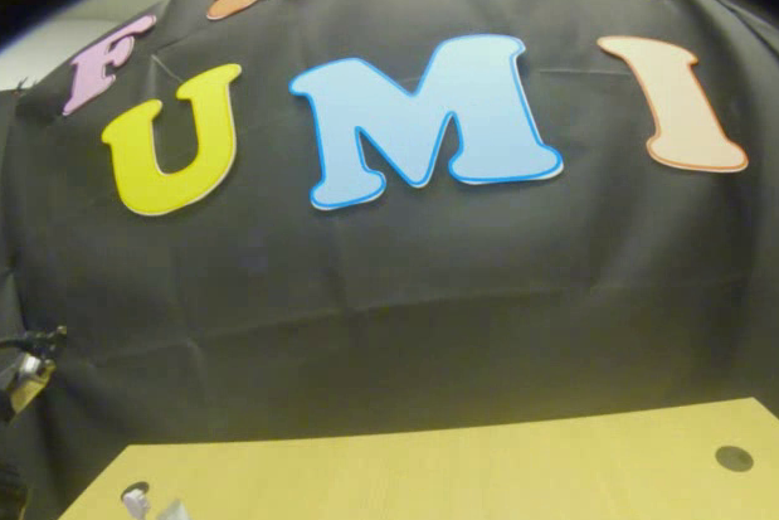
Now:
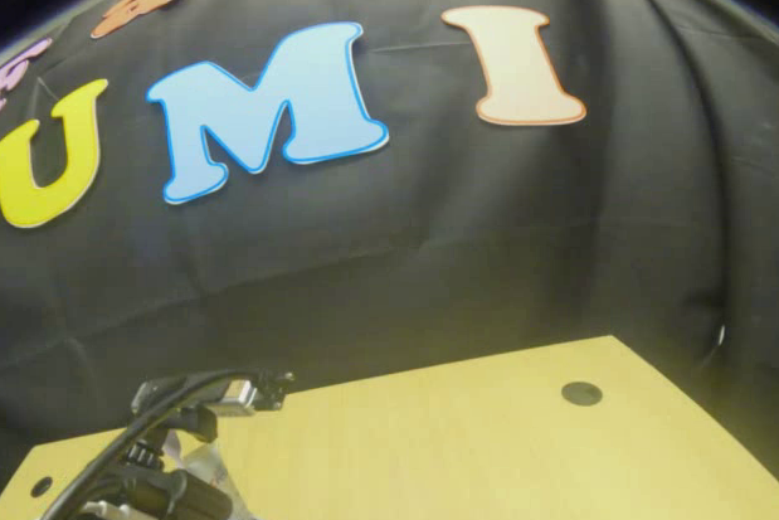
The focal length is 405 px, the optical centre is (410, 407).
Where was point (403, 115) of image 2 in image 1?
[575, 144]
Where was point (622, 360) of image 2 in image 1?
[771, 428]
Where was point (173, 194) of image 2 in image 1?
[321, 199]
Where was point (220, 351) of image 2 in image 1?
[358, 374]
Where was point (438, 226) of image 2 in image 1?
[608, 268]
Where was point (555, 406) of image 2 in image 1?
[708, 469]
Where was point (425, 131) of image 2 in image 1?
[598, 164]
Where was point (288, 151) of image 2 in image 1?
[455, 168]
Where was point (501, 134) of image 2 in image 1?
[670, 176]
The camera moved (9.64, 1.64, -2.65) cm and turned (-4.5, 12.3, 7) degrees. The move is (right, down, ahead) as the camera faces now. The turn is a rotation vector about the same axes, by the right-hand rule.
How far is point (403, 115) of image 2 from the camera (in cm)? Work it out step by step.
Same point in image 1: (575, 144)
Lens distortion: too large to triangulate
Estimated depth ≈ 44.8 cm
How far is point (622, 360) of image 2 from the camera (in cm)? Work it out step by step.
Same point in image 1: (771, 428)
Lens distortion: too large to triangulate
Estimated depth ≈ 55.3 cm
